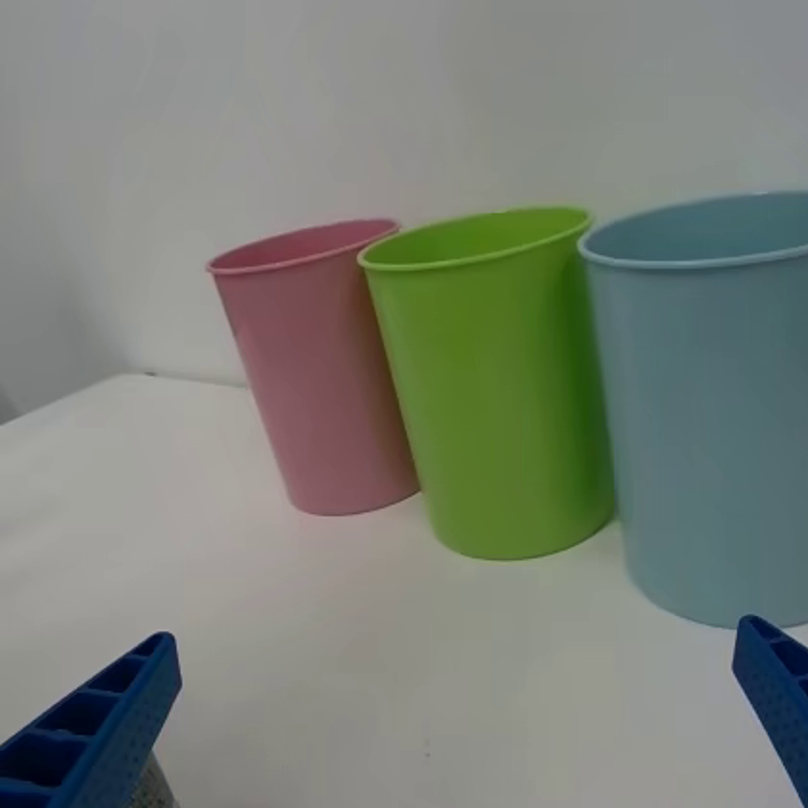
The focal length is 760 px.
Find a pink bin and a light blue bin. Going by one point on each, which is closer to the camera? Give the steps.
Pink bin: pixel (306, 327), depth ≈ 58.9 cm
Light blue bin: pixel (739, 379), depth ≈ 38.3 cm
Comparison: 38.3 < 58.9
Answer: light blue bin
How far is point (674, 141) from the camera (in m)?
0.568
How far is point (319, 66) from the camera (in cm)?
71.4
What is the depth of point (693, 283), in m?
0.367
